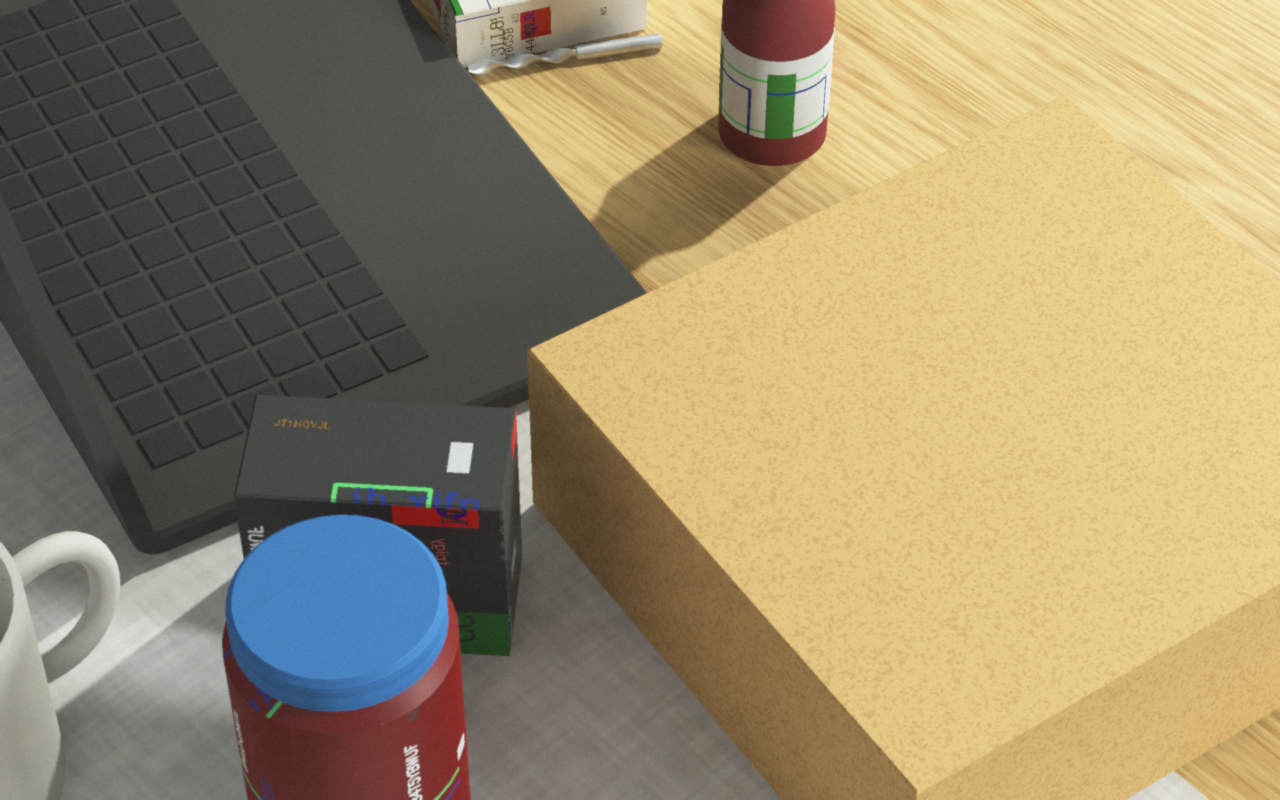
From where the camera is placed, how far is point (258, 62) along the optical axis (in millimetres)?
1167

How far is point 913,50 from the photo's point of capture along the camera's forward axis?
3.921ft

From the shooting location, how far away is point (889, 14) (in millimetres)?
1211

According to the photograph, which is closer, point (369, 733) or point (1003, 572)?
point (369, 733)

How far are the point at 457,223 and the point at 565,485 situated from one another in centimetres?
16.0

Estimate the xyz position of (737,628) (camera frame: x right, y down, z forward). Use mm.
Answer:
(31, 74, 906)

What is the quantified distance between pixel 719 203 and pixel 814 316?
16.9 cm

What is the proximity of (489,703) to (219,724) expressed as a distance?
0.092 meters

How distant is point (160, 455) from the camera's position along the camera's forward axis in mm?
1020

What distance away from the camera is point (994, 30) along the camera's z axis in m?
1.204

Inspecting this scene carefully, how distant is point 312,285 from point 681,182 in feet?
0.527

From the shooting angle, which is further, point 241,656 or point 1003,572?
point 1003,572

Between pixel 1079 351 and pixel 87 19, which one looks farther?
pixel 87 19

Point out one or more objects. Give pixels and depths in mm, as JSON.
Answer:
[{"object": "laptop", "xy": [264, 231], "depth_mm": 1098}, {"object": "jar", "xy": [345, 666], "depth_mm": 821}]

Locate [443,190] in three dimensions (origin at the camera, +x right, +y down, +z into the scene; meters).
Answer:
(-0.078, -0.083, 1.116)

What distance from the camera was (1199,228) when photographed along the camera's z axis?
1.003 metres

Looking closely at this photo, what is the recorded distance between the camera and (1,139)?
3.723 ft

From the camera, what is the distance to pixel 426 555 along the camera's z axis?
0.849 metres
